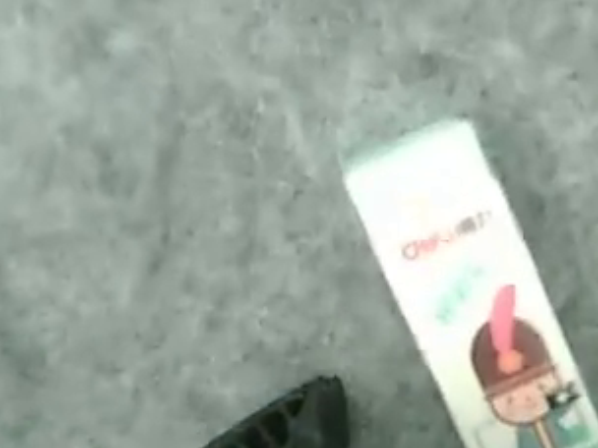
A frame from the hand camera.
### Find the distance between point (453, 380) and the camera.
~10.2 cm

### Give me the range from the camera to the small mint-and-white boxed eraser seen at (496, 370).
~10.1 cm

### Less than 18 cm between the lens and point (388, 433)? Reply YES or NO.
YES

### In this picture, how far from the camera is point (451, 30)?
~11.0 cm

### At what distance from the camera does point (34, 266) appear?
~11.6 cm

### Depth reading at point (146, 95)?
~11.3 cm

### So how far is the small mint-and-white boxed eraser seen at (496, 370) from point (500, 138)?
~3.0 cm

